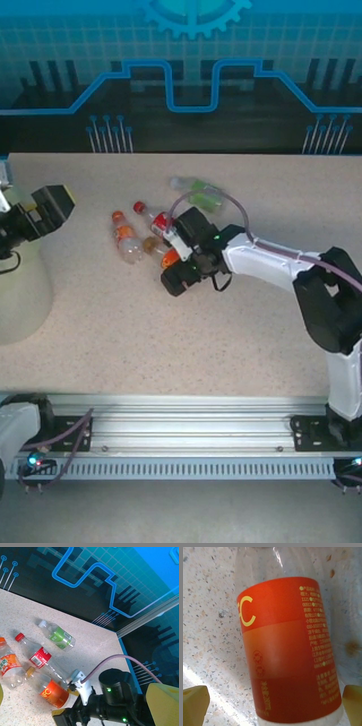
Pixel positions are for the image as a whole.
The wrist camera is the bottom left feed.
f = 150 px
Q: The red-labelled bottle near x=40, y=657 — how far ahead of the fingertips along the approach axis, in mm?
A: roughly 306 mm
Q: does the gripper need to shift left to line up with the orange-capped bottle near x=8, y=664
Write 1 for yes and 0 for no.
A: 1
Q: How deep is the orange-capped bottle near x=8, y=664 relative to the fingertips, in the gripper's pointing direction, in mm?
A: roughly 236 mm
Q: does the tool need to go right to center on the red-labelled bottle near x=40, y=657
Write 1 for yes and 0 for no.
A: 0
